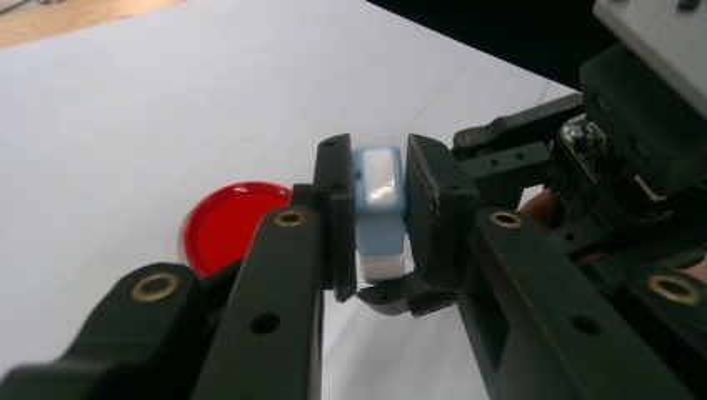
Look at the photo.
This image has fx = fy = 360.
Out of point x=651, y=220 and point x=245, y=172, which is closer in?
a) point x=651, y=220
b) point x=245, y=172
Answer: a) point x=651, y=220
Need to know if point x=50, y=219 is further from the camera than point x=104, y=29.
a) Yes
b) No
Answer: b) No
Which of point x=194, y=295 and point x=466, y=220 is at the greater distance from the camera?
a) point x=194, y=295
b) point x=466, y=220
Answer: b) point x=466, y=220
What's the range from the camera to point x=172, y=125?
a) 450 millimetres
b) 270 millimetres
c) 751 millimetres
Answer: b) 270 millimetres
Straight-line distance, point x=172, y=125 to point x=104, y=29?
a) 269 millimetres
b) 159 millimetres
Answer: b) 159 millimetres
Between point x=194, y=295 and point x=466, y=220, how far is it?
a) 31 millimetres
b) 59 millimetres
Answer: b) 59 millimetres
